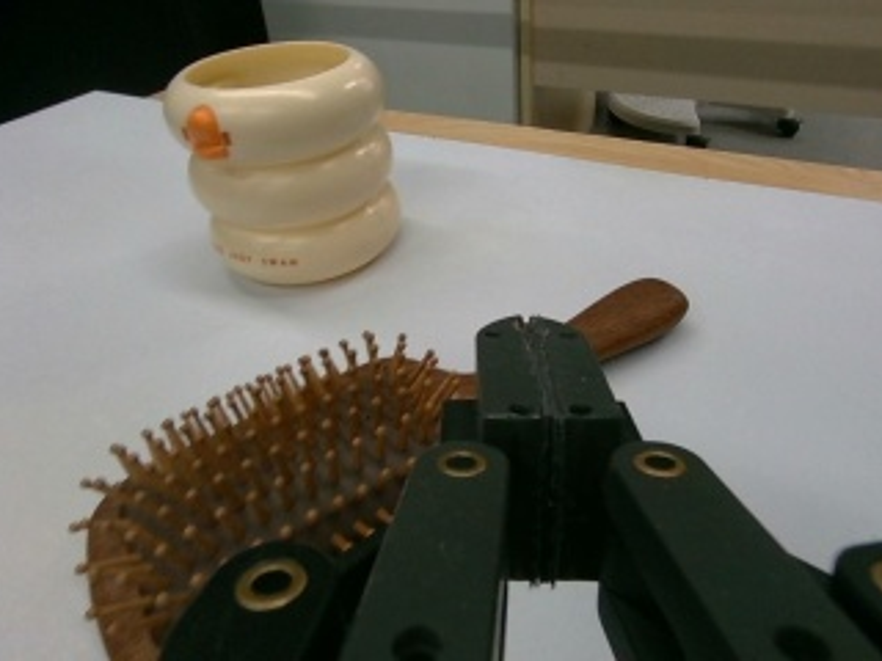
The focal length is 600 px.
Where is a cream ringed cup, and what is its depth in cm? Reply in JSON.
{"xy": [285, 174], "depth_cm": 27.1}
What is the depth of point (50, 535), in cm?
20.1
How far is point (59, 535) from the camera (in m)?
0.201
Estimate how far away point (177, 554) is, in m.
0.106
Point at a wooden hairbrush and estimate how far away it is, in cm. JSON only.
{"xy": [293, 497], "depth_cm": 12.3}
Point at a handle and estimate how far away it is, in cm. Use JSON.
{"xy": [629, 309], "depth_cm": 25.1}
